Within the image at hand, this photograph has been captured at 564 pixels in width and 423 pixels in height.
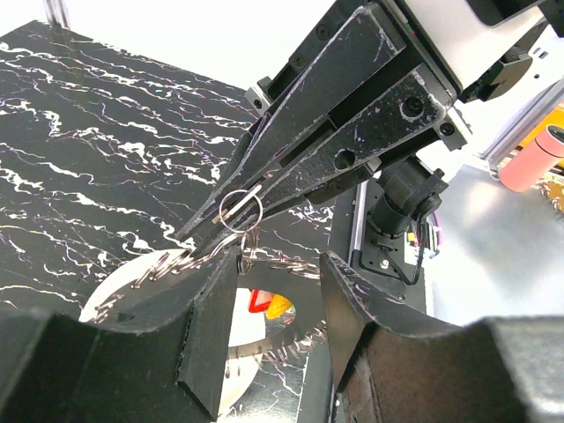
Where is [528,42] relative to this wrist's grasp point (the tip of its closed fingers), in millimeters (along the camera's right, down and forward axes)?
(177, -142, 93)

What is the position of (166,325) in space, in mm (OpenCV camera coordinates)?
(-22, 21, 66)

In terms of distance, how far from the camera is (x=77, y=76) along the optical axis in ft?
2.101

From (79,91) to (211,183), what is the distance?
12.32 inches

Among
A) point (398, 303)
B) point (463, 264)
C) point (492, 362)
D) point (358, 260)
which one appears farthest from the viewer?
point (463, 264)

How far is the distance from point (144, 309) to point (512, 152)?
88.1 cm

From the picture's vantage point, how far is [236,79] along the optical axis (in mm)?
746

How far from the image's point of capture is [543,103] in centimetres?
65.5

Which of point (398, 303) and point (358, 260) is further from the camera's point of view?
point (358, 260)

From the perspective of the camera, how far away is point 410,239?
22.64 inches

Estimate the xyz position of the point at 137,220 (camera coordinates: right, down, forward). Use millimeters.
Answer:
(-206, 9, 484)

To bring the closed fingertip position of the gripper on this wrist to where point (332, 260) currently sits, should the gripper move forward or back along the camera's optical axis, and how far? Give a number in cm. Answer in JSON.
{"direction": "back", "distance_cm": 2.5}

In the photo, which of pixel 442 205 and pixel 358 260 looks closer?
pixel 358 260

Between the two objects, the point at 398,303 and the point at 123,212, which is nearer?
the point at 398,303

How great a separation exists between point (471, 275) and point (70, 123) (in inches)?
27.88

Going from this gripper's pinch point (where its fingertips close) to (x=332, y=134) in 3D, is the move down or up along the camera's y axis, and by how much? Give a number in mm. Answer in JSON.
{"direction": "up", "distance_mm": 52}

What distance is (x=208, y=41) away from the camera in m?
0.721

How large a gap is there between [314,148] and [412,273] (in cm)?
44.9

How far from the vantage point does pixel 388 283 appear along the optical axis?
513 mm

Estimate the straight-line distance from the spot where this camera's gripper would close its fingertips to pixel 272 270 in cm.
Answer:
2.5

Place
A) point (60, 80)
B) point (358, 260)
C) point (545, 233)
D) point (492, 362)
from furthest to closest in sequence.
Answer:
point (545, 233)
point (60, 80)
point (358, 260)
point (492, 362)

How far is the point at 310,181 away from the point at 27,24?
86.1 centimetres

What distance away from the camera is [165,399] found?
0.227 ft

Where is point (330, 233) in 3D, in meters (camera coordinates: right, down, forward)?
(0.075, 0.031, 0.551)

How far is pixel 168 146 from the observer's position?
0.583 metres

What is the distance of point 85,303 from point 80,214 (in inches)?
5.25

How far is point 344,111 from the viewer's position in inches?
5.85
